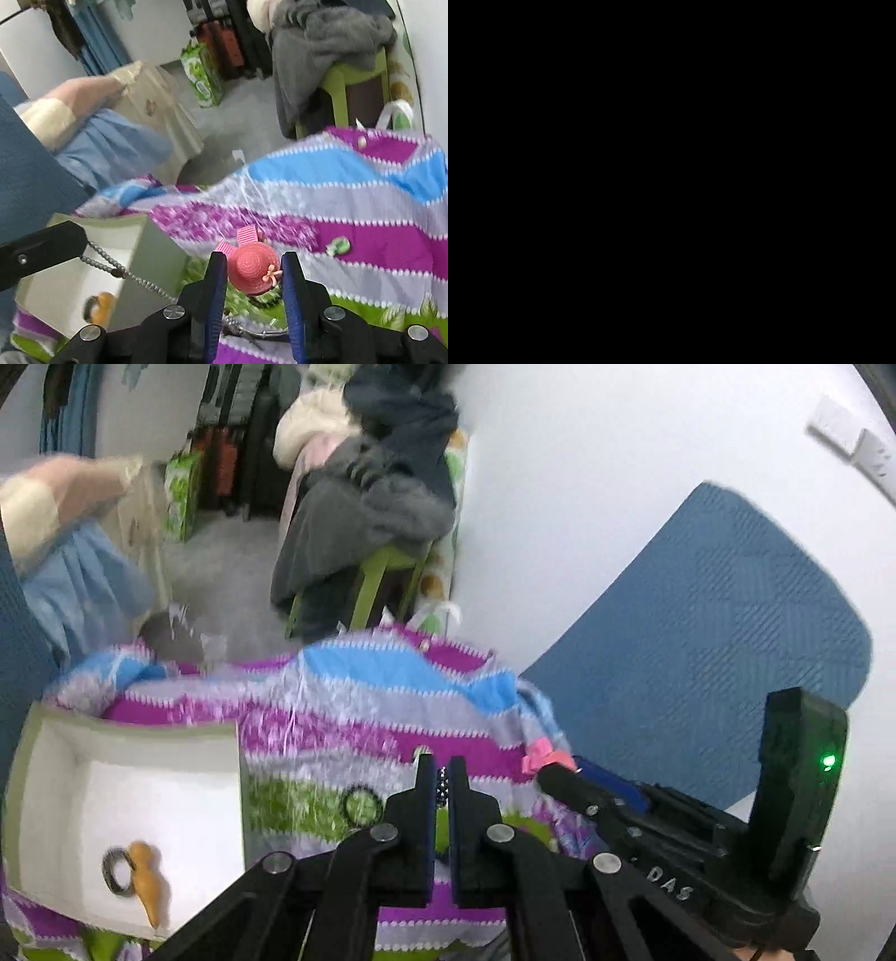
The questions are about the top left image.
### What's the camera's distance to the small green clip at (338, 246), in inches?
12.8 in

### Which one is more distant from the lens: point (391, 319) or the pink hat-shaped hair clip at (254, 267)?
point (391, 319)

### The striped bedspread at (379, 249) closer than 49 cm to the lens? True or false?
true

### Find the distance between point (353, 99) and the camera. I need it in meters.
0.669 m

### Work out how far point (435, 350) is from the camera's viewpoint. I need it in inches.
1.9 in

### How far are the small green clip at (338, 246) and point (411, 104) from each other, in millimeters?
584 mm

